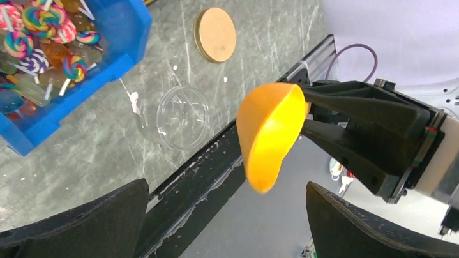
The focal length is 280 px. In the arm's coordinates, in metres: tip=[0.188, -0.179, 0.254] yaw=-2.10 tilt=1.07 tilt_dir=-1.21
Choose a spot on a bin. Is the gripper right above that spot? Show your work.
Bin: at (82, 96)
Spot straight below the gripper: (67, 148)
Offset right in the image ≈ -0.001 m
Offset up in the image ≈ 0.056 m
Image right, in the arm's axes = (cos(yaw), sin(yaw)) = (cos(-2.10), sin(-2.10)) = (-0.505, -0.863)
Image up, in the arm's axes = (-sin(yaw), cos(yaw)) = (0.863, -0.505)
Move = offset right · image right + offset up · image up = -0.001 · (-0.505, -0.863) + 0.056 · (0.863, -0.505) = (0.049, -0.027) m
Target = tip + move = (0.188, -0.179) + (0.049, -0.027) = (0.237, -0.206) m
Length of the move = √(0.049² + (-0.027)²) = 0.056 m
Lined up (within 0.02 m)? 0.056 ≥ 0.02, so no
